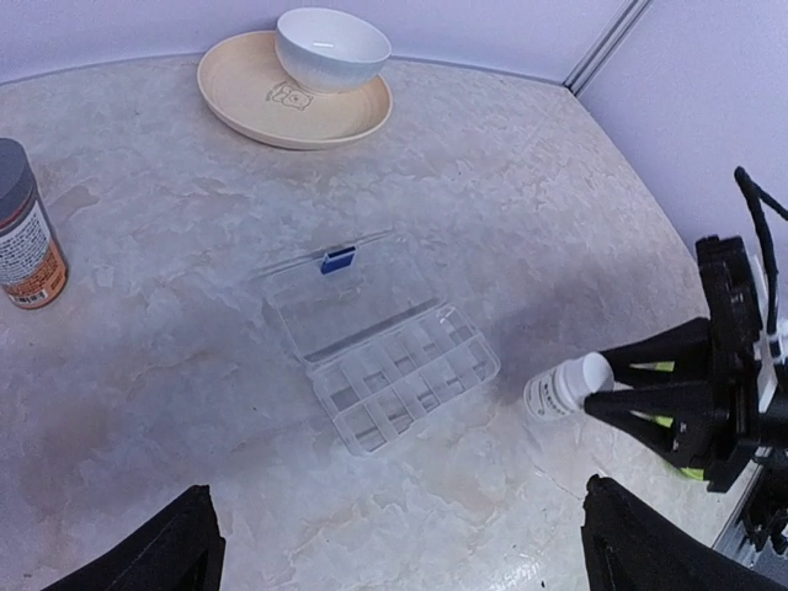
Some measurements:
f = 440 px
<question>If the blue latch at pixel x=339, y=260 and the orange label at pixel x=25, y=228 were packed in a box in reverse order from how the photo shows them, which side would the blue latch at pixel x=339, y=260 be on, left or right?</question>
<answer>left</answer>
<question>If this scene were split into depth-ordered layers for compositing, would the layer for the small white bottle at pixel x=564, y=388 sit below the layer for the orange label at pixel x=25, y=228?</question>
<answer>yes</answer>
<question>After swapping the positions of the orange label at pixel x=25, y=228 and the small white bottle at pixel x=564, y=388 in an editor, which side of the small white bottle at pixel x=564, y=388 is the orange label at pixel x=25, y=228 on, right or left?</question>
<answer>right</answer>
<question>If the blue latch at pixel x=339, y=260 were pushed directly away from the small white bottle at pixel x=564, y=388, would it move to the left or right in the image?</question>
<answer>left</answer>
